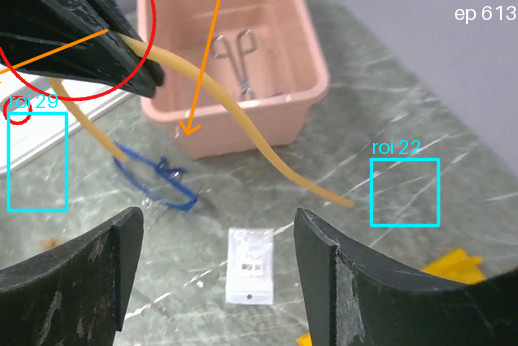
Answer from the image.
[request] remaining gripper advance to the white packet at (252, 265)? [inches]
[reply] 4.7 in
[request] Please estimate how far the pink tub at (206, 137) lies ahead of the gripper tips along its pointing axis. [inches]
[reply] 9.5 in
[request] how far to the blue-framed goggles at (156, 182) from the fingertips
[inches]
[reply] 15.1 in
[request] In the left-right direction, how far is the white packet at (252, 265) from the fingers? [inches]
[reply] 1.2 in to the right
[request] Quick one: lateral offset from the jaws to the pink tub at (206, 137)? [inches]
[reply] 1.1 in to the left
